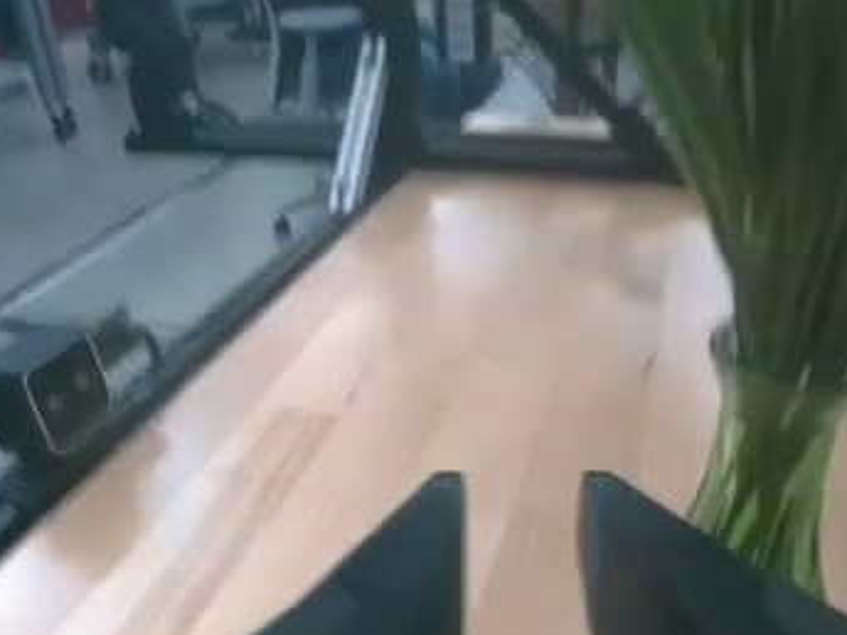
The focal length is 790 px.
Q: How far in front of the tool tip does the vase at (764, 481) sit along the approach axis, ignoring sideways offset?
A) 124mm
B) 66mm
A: B
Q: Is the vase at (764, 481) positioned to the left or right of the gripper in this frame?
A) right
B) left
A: A
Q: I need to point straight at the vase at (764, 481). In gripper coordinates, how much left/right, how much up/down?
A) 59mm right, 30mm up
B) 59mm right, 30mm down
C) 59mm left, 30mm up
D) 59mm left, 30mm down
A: B
